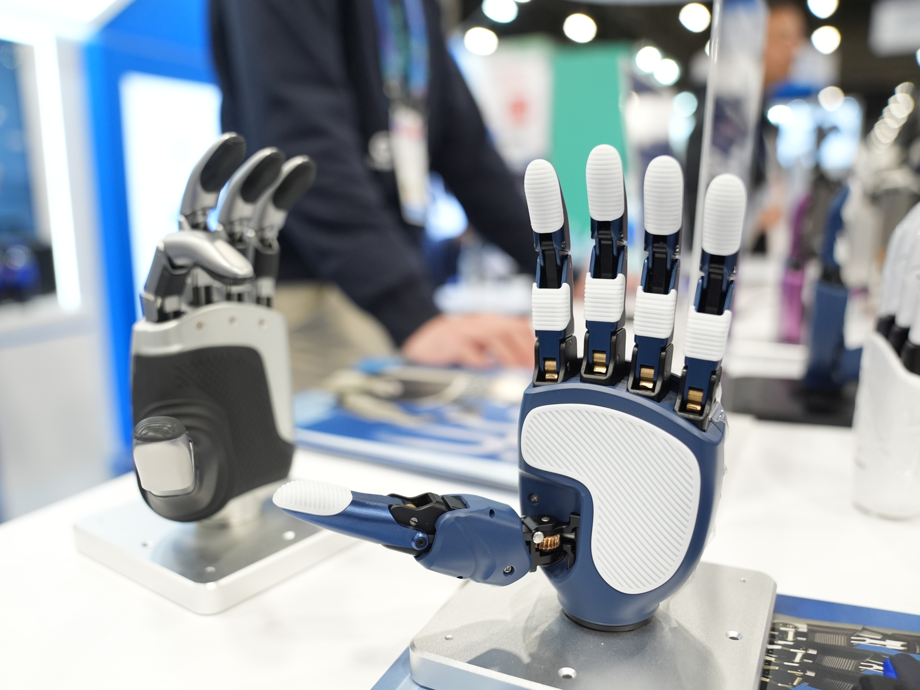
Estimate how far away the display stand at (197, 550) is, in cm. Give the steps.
Endpoints: (77, 546), (354, 541)
True size ≈ 15.8 cm
Size in the image = √((354 - 77)² + (546 - 541)²) = 277 px
Focal length ≈ 740 px
Distance from the camera = focal length × true size / size in the image = 740 × 15.8 / 277 = 42.2 cm
